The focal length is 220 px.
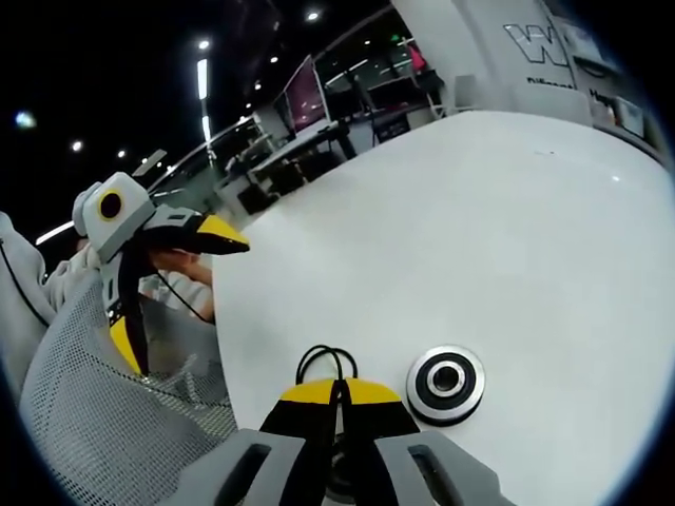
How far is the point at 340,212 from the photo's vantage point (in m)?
0.33

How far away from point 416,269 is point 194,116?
4.51 metres

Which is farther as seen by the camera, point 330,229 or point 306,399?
point 330,229

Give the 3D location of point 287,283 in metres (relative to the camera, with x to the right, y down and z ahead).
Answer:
(-0.060, 0.018, 0.246)

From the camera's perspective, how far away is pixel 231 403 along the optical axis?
14.9cm

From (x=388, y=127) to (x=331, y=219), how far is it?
1.98 metres

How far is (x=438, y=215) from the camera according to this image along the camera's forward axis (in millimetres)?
227

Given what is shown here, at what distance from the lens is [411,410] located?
0.10m

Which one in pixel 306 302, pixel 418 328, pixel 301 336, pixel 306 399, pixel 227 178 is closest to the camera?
pixel 306 399

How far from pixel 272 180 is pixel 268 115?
141.0cm

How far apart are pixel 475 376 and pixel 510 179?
27.4 centimetres

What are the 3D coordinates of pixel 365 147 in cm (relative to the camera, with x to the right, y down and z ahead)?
(23.4, -112.2, 186.5)

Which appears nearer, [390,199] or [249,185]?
[390,199]

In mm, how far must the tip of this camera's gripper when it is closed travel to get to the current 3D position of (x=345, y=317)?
55

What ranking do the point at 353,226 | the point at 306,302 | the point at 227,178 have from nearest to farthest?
the point at 306,302 < the point at 353,226 < the point at 227,178

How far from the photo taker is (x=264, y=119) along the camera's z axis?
3262 mm

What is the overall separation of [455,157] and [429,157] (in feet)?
0.18

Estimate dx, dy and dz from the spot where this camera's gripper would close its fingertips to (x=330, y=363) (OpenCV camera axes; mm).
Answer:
(-11, 7, 24)

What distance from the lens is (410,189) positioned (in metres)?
0.30

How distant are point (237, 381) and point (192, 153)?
4.64 metres

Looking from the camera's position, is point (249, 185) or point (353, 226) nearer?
point (353, 226)

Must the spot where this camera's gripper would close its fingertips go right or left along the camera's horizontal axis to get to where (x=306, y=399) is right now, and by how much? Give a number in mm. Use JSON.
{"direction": "left", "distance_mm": 18}

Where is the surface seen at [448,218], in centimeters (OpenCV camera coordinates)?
(11.6, -5.2, 21.5)

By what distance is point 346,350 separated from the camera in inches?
6.01

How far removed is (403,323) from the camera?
0.493 feet

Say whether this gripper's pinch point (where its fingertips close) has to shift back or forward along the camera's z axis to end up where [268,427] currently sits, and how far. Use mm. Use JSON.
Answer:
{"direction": "back", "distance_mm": 70}

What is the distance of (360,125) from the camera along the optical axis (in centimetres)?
175.8
